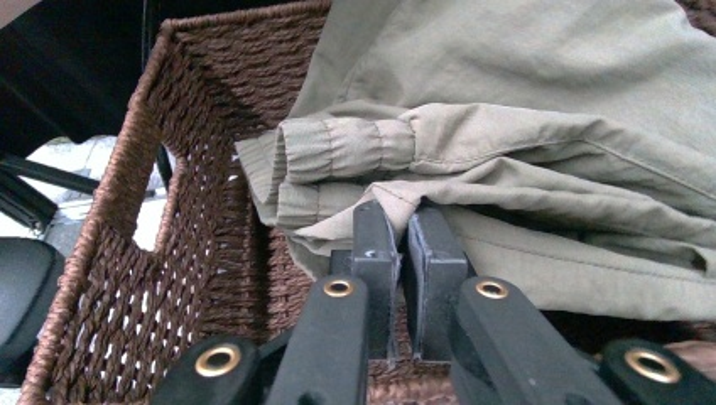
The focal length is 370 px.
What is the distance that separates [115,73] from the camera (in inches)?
39.07

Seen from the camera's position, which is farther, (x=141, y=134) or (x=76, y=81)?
(x=76, y=81)

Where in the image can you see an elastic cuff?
[338,152]

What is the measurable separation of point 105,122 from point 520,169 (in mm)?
1364

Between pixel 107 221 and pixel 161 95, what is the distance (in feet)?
0.340

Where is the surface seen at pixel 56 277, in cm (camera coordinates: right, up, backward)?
(-20.5, -5.0, -24.8)

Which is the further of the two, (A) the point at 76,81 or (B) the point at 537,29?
(A) the point at 76,81

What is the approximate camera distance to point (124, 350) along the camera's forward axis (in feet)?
0.555

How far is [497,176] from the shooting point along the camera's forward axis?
138 millimetres

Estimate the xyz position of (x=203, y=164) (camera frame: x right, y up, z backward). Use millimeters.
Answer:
(-117, 30, -279)

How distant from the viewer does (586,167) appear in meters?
0.149

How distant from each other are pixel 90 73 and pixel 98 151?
1.568 feet

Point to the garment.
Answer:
[524, 108]

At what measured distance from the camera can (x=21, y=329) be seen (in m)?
0.221

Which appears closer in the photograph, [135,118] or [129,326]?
[129,326]

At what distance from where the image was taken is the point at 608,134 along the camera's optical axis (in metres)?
0.141

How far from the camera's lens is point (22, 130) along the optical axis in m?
1.167

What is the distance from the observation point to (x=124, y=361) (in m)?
0.168

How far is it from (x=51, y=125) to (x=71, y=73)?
291 millimetres
